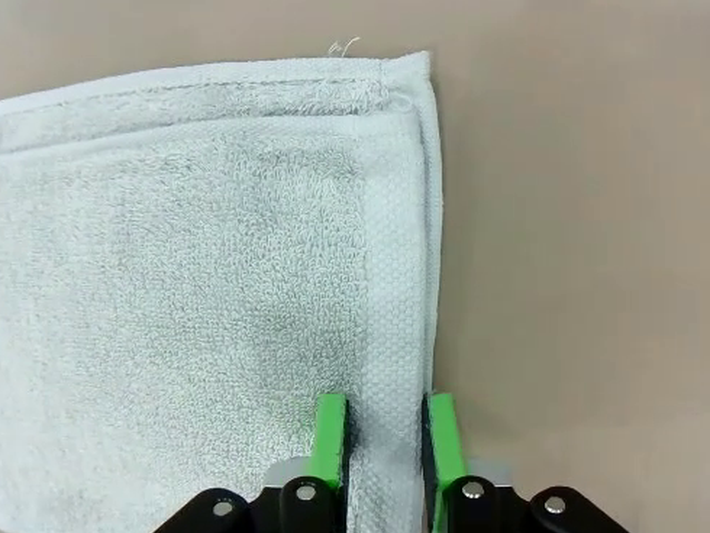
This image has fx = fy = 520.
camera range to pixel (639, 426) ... 5.8 inches
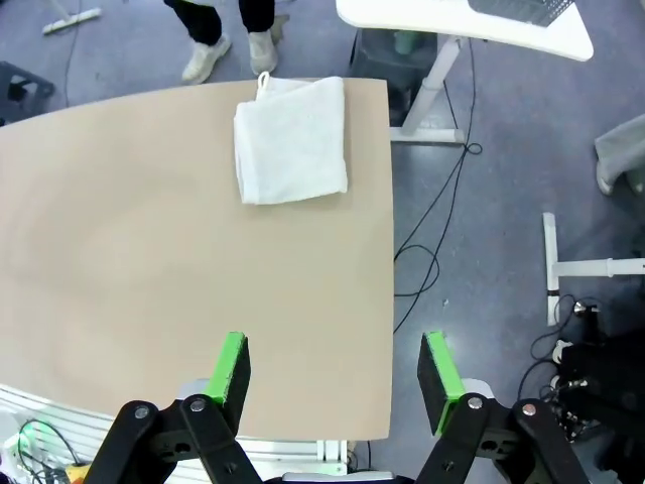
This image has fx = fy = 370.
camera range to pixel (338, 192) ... 21.0 inches
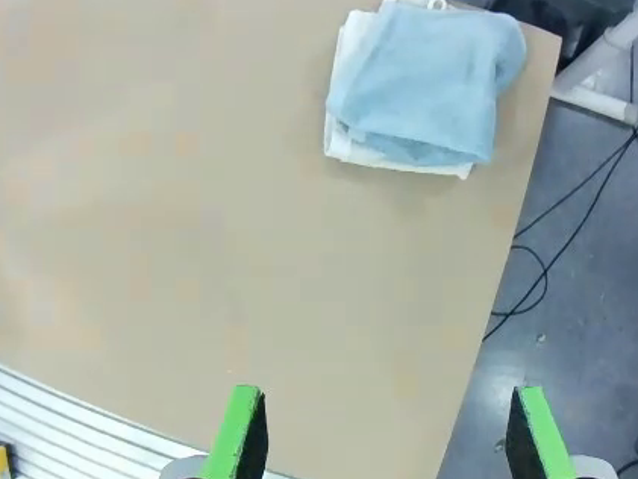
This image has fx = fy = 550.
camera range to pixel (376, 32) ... 22.3 inches
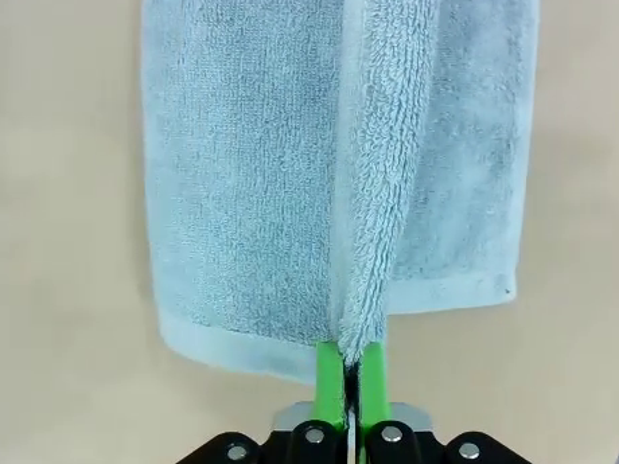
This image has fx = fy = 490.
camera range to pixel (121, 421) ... 10.1 inches
